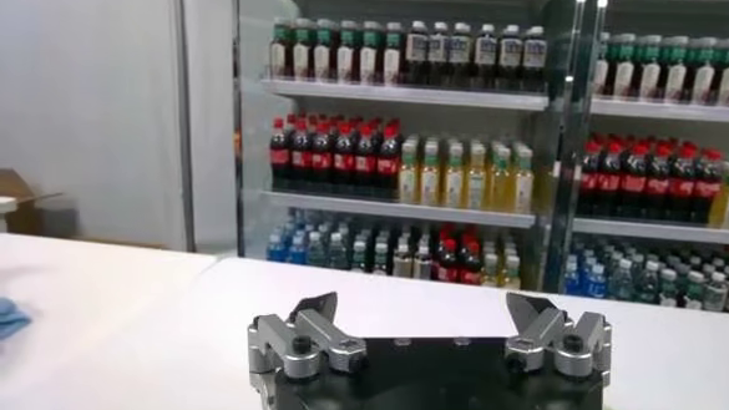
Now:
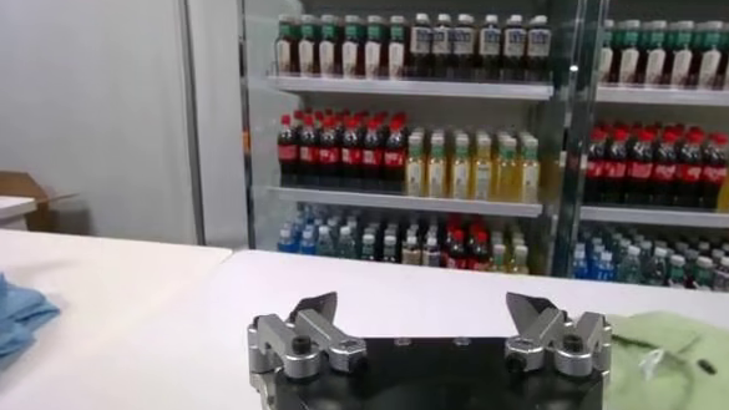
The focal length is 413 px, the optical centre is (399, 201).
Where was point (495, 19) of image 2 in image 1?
[491, 28]
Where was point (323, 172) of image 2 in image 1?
[315, 178]
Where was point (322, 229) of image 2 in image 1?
[312, 235]
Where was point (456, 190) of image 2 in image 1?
[449, 198]
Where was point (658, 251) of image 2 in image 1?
[650, 264]
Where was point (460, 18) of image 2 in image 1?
[457, 26]
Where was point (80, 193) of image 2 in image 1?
[66, 192]
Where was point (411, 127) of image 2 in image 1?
[405, 134]
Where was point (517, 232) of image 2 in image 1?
[509, 242]
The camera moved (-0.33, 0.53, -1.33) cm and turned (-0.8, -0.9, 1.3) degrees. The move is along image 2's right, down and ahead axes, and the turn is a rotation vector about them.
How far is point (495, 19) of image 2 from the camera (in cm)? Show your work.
Same point in image 1: (491, 28)
Lens distortion: small
With the camera's turn undone = (491, 28) rotated by (0.8, 0.9, -1.3) degrees = (494, 18)
Parallax in x = 494 - 495 = -1 px, too small to triangulate
Depth ≈ 124.3 cm
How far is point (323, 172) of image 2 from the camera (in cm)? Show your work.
Same point in image 1: (315, 178)
Lens distortion: small
With the camera's turn undone = (315, 178) rotated by (0.8, 0.9, -1.3) degrees = (321, 174)
Parallax in x = 321 - 323 = -2 px, too small to triangulate
Depth ≈ 136.2 cm
